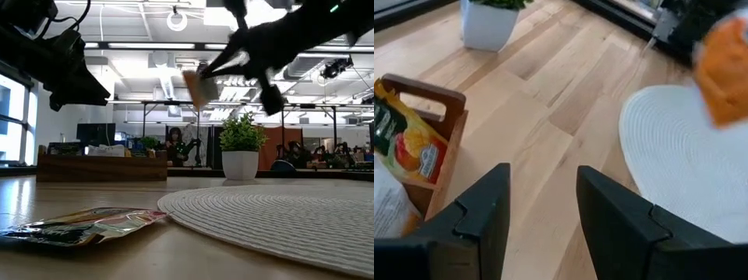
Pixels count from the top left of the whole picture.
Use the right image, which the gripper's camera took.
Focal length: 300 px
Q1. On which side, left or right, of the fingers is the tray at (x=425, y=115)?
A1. left

